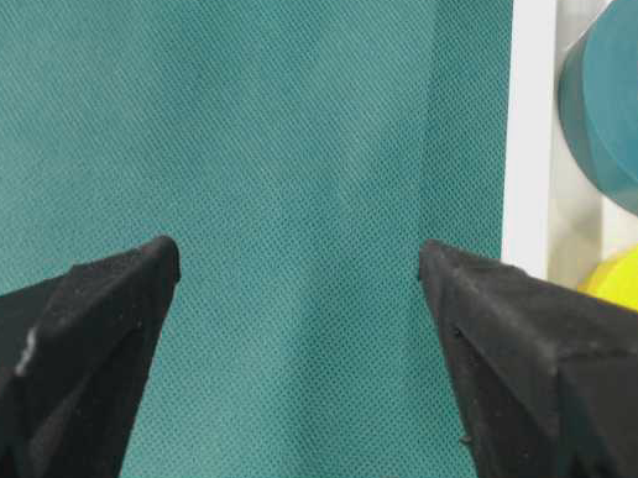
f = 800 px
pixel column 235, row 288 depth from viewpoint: 218 millimeters
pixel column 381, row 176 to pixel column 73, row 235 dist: 87 millimeters
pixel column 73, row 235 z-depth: 216 millimeters
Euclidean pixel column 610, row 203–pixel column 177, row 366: 130 millimeters
